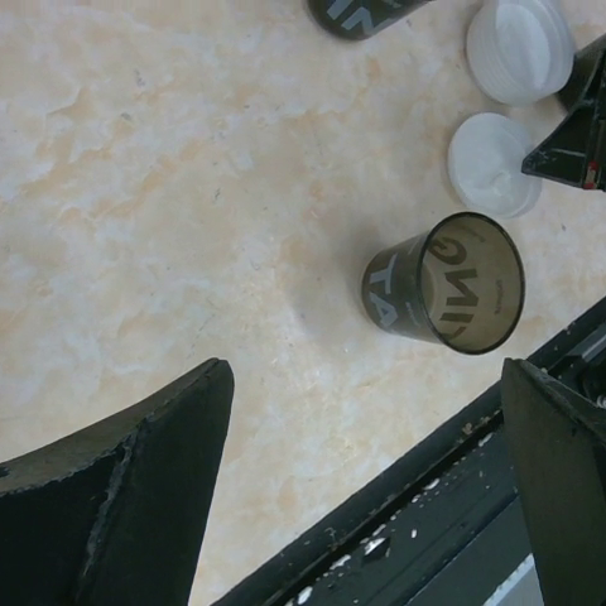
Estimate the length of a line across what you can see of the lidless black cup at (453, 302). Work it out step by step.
Real size: about 8.6 cm
Endpoints: (419, 235), (479, 353)
Size in pixels = sqrt((479 - 419)^2 + (353 - 235)^2) = 132 px
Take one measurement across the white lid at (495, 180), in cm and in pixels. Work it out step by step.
Real size: about 9.2 cm
Endpoints: (483, 114), (502, 218)
Size in pixels = sqrt((502 - 483)^2 + (218 - 114)^2) = 106 px
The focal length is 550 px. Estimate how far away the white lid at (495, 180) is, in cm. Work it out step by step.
Distance from the camera = focal length * real size / size in pixels = 550 * 9.2 / 106 = 47.7 cm
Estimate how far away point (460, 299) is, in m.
0.390
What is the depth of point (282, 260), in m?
0.374
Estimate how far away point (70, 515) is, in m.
0.069
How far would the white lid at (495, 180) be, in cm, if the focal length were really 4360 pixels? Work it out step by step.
Distance from the camera = focal length * real size / size in pixels = 4360 * 9.2 / 106 = 378.4 cm
